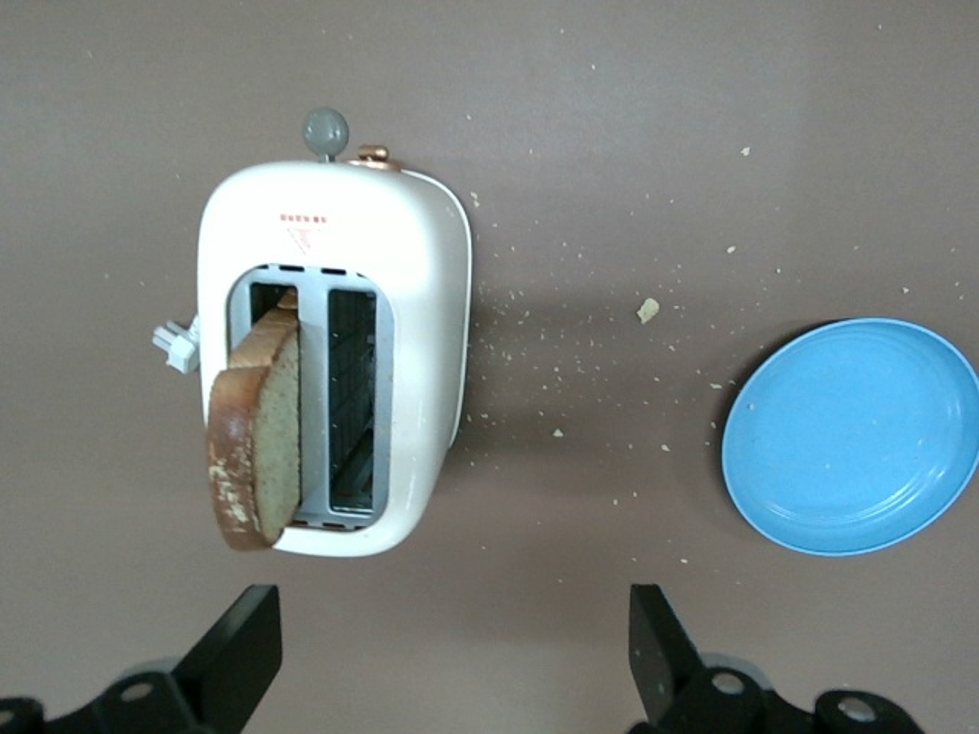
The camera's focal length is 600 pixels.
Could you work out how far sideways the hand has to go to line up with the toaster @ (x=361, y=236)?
56 millimetres to the left, approximately.
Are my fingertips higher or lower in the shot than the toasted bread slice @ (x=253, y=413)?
The fingertips are lower in the shot.
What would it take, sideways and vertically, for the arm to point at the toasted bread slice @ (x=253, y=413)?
Just 94 millimetres to the left and 37 millimetres up.
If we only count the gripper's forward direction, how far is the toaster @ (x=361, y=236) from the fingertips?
141 millimetres along the approach axis.
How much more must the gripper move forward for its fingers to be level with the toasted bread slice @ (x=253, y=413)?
I'd say 94 millimetres.
